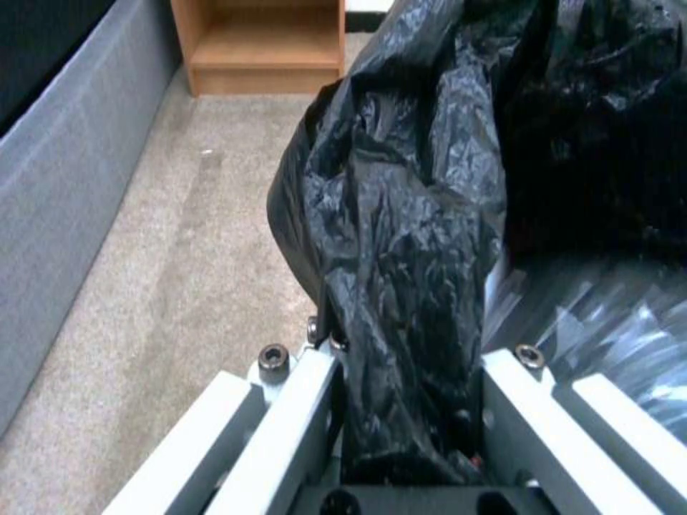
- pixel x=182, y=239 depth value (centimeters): 63.7
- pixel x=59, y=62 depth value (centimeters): 59.3
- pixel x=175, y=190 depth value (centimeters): 71.1
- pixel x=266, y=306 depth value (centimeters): 56.3
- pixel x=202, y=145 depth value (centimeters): 79.6
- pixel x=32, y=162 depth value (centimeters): 47.5
